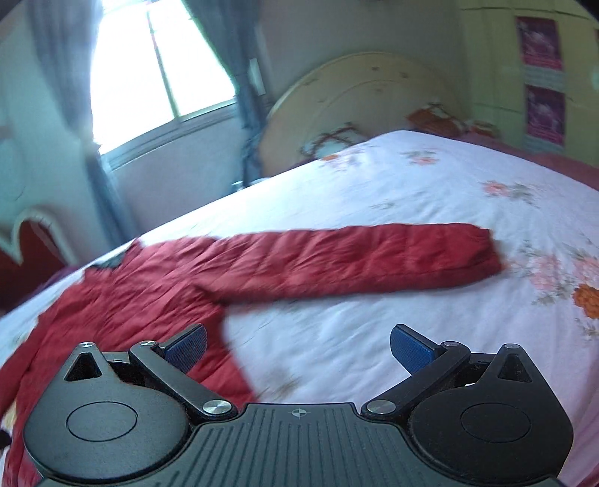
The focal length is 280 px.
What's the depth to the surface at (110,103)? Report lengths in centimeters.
about 112.4 centimeters
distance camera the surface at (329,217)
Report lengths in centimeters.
about 52.6 centimeters
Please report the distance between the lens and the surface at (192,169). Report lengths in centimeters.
about 146.8 centimeters
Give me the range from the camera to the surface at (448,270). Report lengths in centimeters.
about 31.5 centimeters
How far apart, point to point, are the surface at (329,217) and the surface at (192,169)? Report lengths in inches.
about 48.4 inches
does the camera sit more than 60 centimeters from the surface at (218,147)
yes
